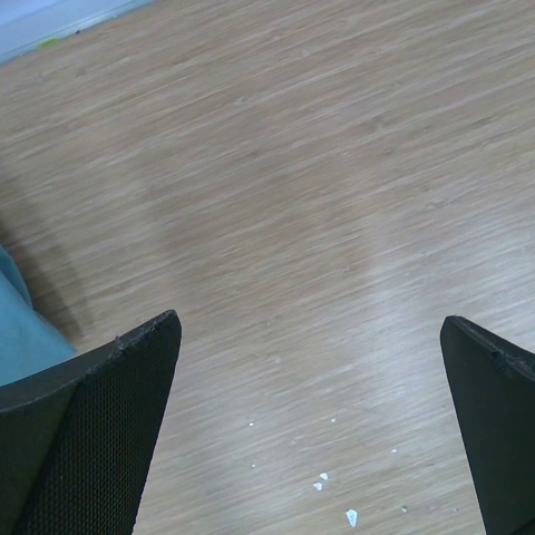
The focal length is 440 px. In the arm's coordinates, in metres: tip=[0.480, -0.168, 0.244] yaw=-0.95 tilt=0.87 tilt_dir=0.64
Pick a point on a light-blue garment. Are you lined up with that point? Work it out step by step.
Light-blue garment: at (12, 344)
Spot straight below the gripper: (322, 289)
Offset right in the image ≈ -0.228 m
Offset up in the image ≈ -0.039 m
Image right, in the arm's axes = (cos(yaw), sin(yaw)) = (cos(-0.95), sin(-0.95)) = (0.582, -0.813)
Image up, in the arm's axes = (-sin(yaw), cos(yaw)) = (0.813, 0.582)
Move = offset right × image right + offset up × image up = -0.228 × (0.582, -0.813) + (-0.039) × (0.813, 0.582) = (-0.164, 0.163) m
Goal = tip + move = (0.480, -0.168) + (-0.164, 0.163) = (0.316, -0.005) m
Length of the move = √((-0.164)² + 0.163²) = 0.231 m
Lined up (within 0.02 m)? 0.231 ≥ 0.02, so no
